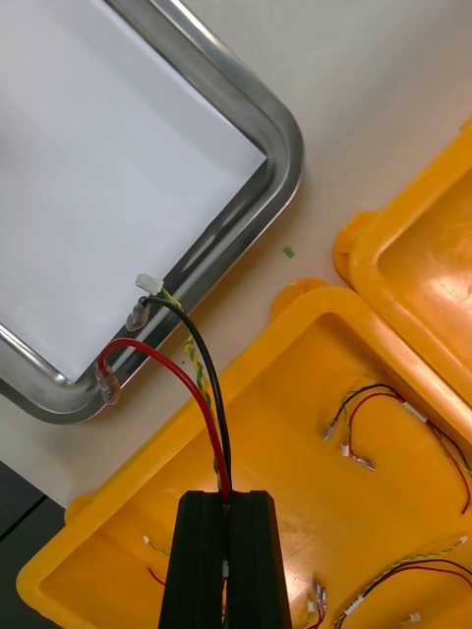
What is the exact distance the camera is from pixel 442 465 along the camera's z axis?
304 millimetres

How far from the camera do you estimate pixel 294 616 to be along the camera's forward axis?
34.7 cm

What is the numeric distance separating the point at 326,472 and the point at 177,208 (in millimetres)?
231

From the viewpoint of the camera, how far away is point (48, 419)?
270 mm

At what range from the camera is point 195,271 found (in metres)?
0.249

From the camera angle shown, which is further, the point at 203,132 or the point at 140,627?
the point at 140,627

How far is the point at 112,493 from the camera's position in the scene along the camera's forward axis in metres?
0.242

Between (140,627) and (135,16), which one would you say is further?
(140,627)

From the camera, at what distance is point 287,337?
0.212 m

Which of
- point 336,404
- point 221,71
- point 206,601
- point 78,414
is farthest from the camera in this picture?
point 336,404

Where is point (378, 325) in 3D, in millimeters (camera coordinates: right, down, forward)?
(81, 6, 208)

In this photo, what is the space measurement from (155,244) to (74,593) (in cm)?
26.0

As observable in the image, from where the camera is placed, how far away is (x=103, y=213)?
259 millimetres

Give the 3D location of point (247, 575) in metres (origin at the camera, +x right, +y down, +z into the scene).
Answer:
(0.004, 0.055, 0.080)

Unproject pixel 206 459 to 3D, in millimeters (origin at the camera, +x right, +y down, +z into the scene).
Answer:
(-16, 116, 308)

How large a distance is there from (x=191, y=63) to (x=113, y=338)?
7.20 inches

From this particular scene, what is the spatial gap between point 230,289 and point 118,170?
0.354ft

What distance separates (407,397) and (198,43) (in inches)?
10.56

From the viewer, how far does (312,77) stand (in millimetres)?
238

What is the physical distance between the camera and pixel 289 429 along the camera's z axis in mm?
299

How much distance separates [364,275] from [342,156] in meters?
0.095

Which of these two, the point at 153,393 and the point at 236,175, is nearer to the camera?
the point at 236,175

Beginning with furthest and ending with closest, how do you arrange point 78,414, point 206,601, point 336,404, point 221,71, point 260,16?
point 336,404 → point 78,414 → point 260,16 → point 221,71 → point 206,601
